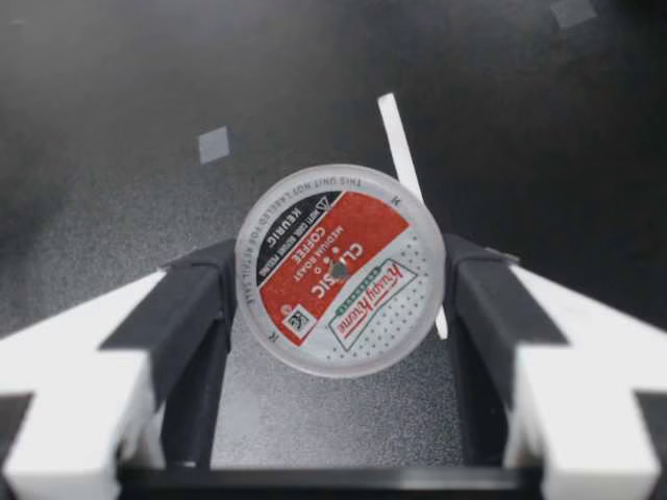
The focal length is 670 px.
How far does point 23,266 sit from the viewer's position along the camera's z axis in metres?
0.403

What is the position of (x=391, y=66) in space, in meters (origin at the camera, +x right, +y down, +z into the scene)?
(0.035, -0.110, 0.378)

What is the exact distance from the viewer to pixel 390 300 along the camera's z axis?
0.382 feet

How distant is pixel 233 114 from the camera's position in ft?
1.312

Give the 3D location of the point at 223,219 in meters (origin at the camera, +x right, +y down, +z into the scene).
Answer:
(-0.059, -0.022, 0.367)

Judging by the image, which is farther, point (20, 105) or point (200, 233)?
point (20, 105)

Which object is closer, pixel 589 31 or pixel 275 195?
pixel 275 195

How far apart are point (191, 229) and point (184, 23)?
0.544 feet

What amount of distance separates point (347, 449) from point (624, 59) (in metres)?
0.234

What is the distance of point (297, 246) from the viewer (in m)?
0.119

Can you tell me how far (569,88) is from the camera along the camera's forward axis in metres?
0.335

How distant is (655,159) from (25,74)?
42.7cm

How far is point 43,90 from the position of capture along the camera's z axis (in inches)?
18.65

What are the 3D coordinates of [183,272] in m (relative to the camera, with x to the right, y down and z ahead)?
(-0.022, 0.002, 0.102)

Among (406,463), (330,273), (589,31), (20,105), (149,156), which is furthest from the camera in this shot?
(20,105)

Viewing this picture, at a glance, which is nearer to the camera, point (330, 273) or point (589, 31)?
point (330, 273)

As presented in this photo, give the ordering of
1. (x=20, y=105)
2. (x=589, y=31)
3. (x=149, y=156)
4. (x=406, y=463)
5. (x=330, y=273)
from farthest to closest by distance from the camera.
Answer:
(x=20, y=105), (x=149, y=156), (x=589, y=31), (x=406, y=463), (x=330, y=273)

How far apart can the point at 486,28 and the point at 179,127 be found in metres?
0.189

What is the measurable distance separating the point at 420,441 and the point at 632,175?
0.508 feet

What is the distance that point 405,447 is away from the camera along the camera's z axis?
0.285 meters

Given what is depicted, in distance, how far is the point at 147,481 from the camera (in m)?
0.063

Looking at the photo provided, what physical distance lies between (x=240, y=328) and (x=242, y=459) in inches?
2.55

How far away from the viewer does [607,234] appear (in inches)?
11.67
